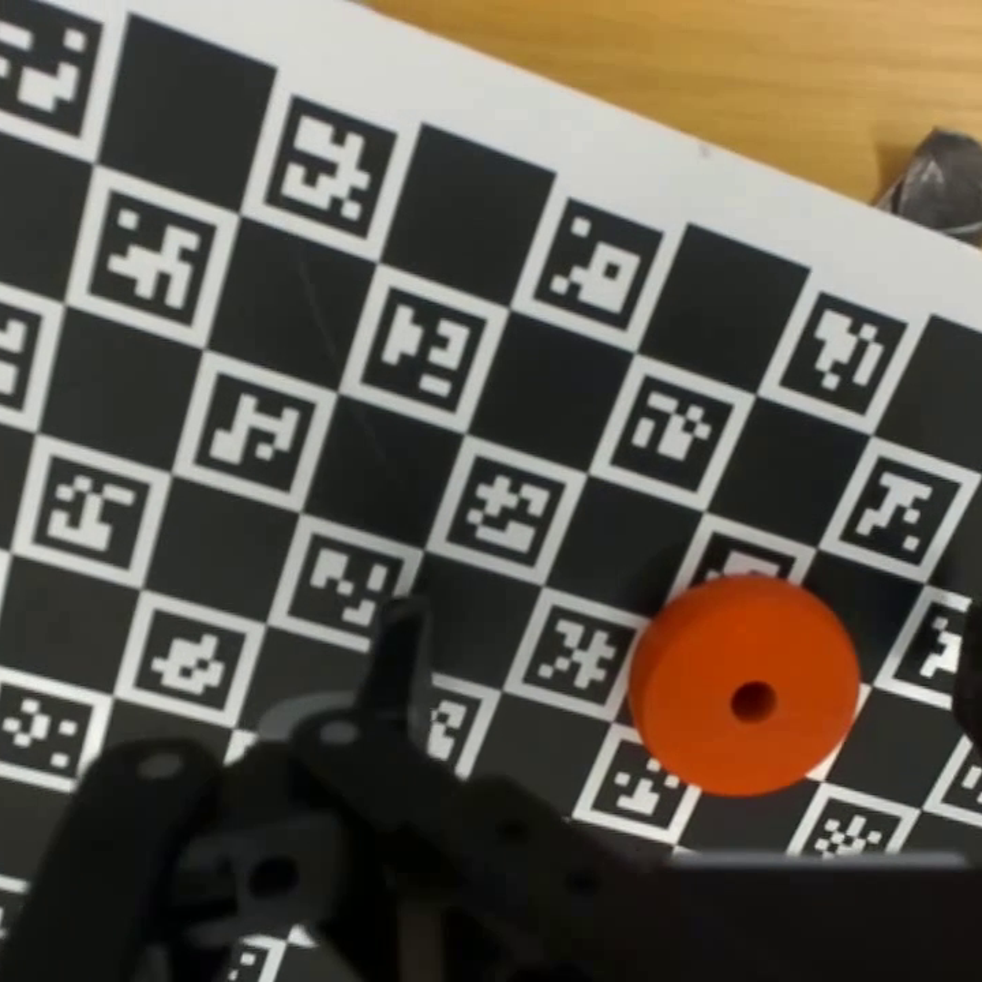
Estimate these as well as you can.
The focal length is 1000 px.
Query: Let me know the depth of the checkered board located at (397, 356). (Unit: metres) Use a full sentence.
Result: Measured from the camera, the checkered board located at (397, 356) is 0.148 metres away.
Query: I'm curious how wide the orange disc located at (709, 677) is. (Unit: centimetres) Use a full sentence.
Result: The real width of the orange disc located at (709, 677) is roughly 3.7 centimetres.
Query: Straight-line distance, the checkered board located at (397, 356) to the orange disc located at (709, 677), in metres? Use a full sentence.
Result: The straight-line distance between the checkered board located at (397, 356) and the orange disc located at (709, 677) is 0.069 metres.
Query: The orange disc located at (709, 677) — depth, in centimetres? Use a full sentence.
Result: Seen from the camera, the orange disc located at (709, 677) lies at a depth of 15.6 centimetres.
